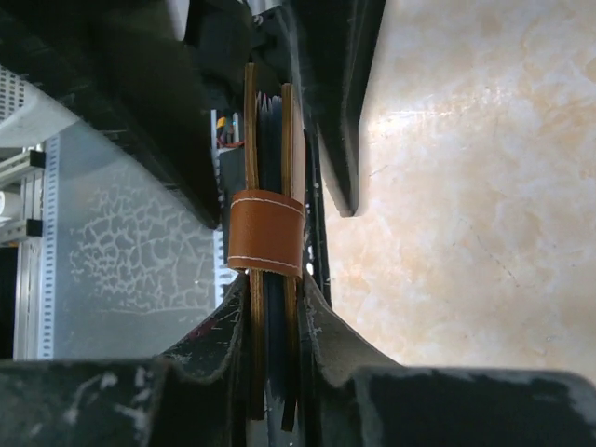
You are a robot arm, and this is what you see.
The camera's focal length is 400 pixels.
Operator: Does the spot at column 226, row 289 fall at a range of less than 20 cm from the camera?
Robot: no
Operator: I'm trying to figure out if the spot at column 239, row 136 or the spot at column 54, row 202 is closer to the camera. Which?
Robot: spot at column 239, row 136
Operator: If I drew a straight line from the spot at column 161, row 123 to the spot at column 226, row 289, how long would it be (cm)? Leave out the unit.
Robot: 37
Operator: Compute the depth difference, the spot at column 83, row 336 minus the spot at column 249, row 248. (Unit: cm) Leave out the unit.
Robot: 47
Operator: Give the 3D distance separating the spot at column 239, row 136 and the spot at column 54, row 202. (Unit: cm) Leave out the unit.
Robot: 40
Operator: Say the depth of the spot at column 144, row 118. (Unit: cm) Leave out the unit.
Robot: 9
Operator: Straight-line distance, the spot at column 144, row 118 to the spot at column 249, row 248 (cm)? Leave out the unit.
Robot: 4
